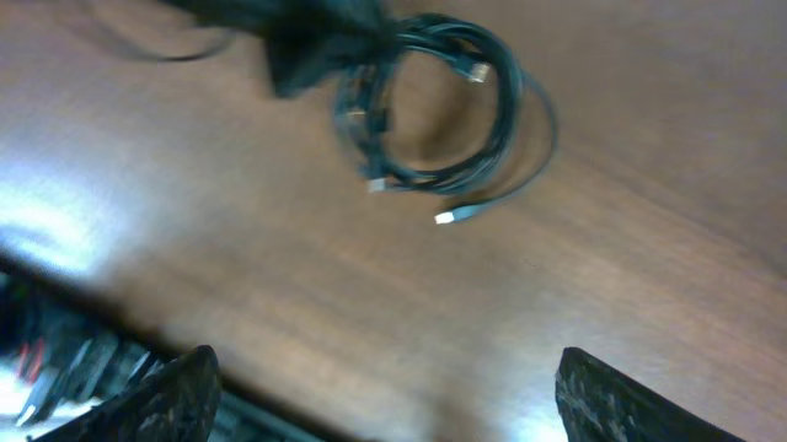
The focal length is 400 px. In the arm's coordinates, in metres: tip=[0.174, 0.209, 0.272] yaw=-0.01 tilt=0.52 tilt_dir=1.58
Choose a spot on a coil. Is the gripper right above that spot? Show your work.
Coil: pixel (437, 111)
Where the gripper would land: (393, 282)
Offset right in the image ≈ 0.042 m
Offset up in the image ≈ 0.169 m
Image right, in the arm's axes = (cos(yaw), sin(yaw)) = (cos(-0.01), sin(-0.01)) = (1.000, -0.010)
Image up, in the arm's axes = (-sin(yaw), cos(yaw)) = (0.010, 1.000)
Move = offset right × image right + offset up × image up = 0.042 × (1.000, -0.010) + 0.169 × (0.010, 1.000) = (0.044, 0.169) m
Goal = tip + move = (0.174, 0.209) + (0.044, 0.169) = (0.218, 0.378) m
Length of the move = √(0.044² + 0.169²) = 0.175 m
Lined up (within 0.02 m)? 0.175 ≥ 0.02, so no
